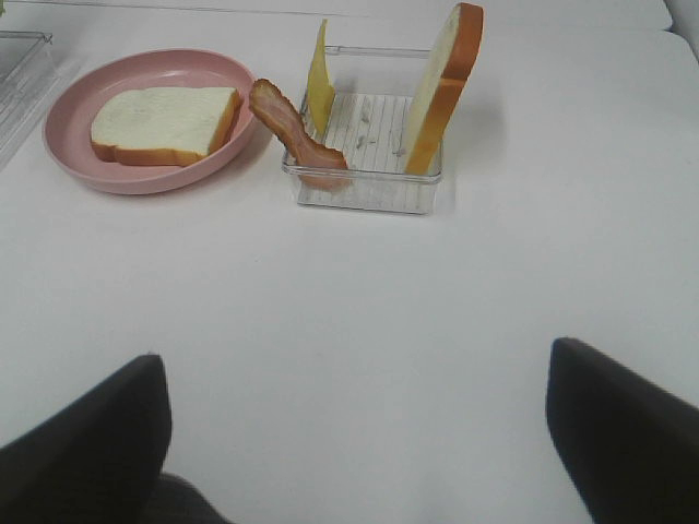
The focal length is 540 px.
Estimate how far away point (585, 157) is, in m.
0.512
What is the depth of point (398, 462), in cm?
33.8
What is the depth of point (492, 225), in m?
0.461
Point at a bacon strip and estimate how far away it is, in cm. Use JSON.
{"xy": [270, 106], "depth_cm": 43.8}
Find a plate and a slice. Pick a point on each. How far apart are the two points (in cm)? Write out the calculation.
Plate: at (182, 68), depth ≈ 60.1 cm
Slice: at (154, 126), depth ≈ 51.7 cm
Offset in the image plane ≈ 8.1 cm
Depth offset = 60.1 - 51.7 = 8.4 cm
Total distance = sqrt(offset in the image plane^2 + depth offset^2) = sqrt(8.1^2 + 8.4^2) = 11.7 cm
